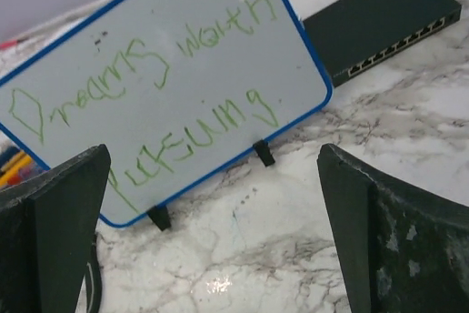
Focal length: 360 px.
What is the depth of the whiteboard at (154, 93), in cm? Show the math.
Physical span ≈ 29.4 cm
Endpoints: (46, 166), (289, 4)
Span in the image = √((289 − 46)² + (166 − 4)²) = 292 px
Distance from the camera = focal length × physical span ÷ span in the image = 360 × 29.4 ÷ 292 = 36.2 cm
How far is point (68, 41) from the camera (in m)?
0.316
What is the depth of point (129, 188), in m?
0.394
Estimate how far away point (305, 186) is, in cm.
37.5
